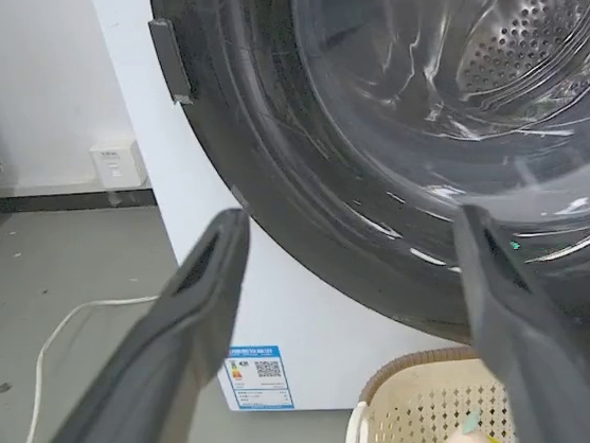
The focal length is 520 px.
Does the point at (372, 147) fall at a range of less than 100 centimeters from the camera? yes
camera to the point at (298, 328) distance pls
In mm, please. 557 millimeters
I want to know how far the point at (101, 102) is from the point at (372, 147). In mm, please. 804 millimeters
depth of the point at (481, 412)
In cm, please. 54.3 centimeters
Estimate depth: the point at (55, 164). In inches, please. 47.2 inches
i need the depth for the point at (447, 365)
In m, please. 0.509 meters
